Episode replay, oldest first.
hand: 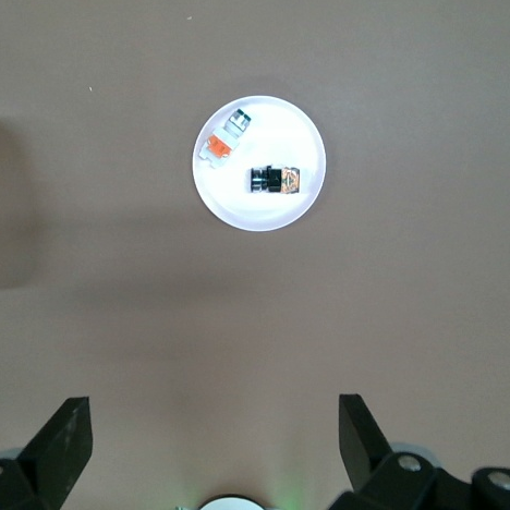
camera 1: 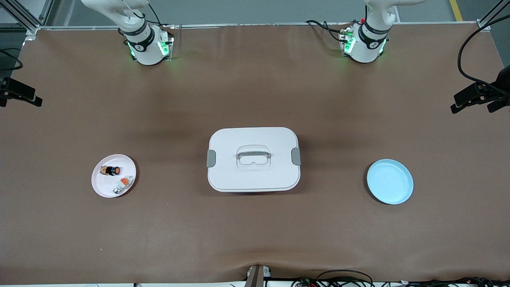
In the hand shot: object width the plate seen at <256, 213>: 18.5 centimetres
